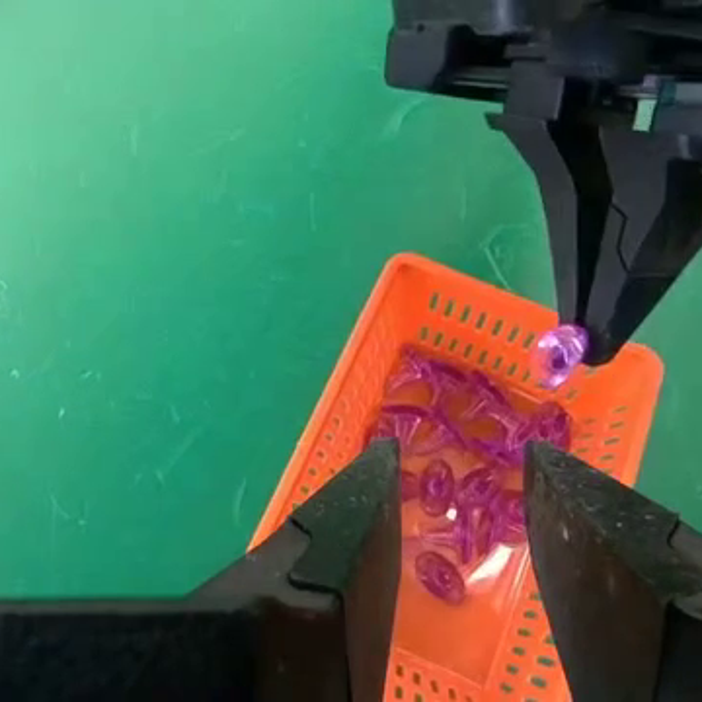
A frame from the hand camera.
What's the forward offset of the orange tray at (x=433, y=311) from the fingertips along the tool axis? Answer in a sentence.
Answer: The gripper's remaining advance to be level with the orange tray at (x=433, y=311) is 158 mm.
